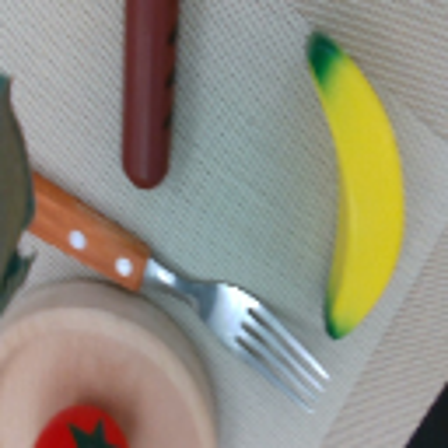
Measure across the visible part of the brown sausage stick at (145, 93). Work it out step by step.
True span ≈ 1.7 cm
Opposite edges: (125, 92), (171, 95)
Span in the image = √((171 - 125)² + (95 - 92)²) = 46 px
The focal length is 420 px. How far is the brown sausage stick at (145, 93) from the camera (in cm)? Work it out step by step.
Distance = focal length · true span / span in the image = 420 · 1.7 / 46 = 15.5 cm
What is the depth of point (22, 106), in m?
0.184
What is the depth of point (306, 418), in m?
0.217
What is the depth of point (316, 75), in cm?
15.8
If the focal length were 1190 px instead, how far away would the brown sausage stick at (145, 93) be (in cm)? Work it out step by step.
Distance = focal length · true span / span in the image = 1190 · 1.7 / 46 = 44.0 cm
